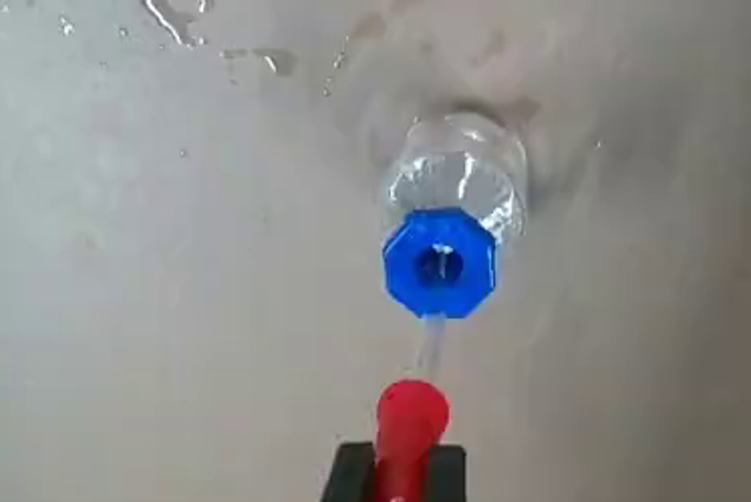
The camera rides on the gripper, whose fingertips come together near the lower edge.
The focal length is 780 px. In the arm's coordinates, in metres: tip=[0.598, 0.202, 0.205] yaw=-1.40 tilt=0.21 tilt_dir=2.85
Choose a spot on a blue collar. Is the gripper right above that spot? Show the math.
Blue collar: at (437, 263)
Going straight down, the gripper lands at: (449, 295)
Gap right in the image ~ -0.004 m
Gap up in the image ~ 0.009 m
Image right, in the arm's axes = (cos(yaw), sin(yaw)) = (cos(-1.40), sin(-1.40)) = (0.170, -0.985)
Image up, in the arm's axes = (-sin(yaw), cos(yaw)) = (0.985, 0.170)
Move = gap right * image right + gap up * image up = -0.004 * (0.170, -0.985) + 0.009 * (0.985, 0.170) = (0.008, 0.005) m
Goal = tip + move = (0.598, 0.202) + (0.008, 0.005) = (0.606, 0.207) m
Distance to move = sqrt(0.008**2 + 0.005**2) = 0.009 m
Lined up (within 0.02 m)? 0.009 < 0.02, so yes
